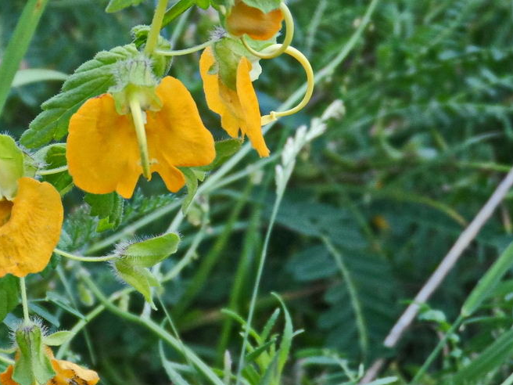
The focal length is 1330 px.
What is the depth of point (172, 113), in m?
0.237
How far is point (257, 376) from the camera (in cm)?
30.8
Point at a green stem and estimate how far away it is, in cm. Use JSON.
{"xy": [158, 19], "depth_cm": 23.5}
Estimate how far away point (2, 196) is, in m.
0.243
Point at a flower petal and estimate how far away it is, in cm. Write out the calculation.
Position in the image: (177, 134)
Edges: (173, 77), (180, 188)
Apparent size = sqrt((180 - 173)**2 + (188 - 77)**2) = 111 px
True size ~ 2.0 cm
Depth = focal length * true size / apparent size = 1330 * 2.0 / 111 = 24.0 cm
